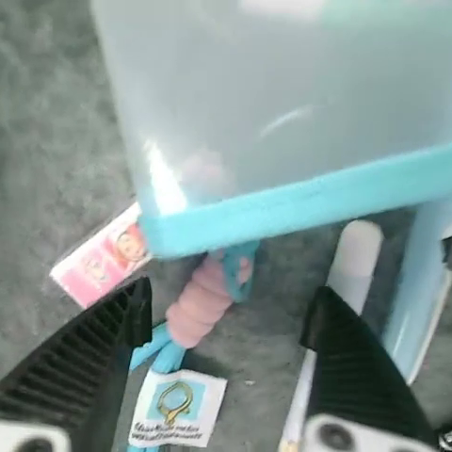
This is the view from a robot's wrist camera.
The pink label appears at a camera distance of 12.4 cm.
The white pen appears at a camera distance of 13.7 cm.
The small printed tag appears at a camera distance of 15.2 cm.
The real-world width of the pink label is close to 1.5 cm.
The object referred to as the pink label is roughly 2.9 cm long.
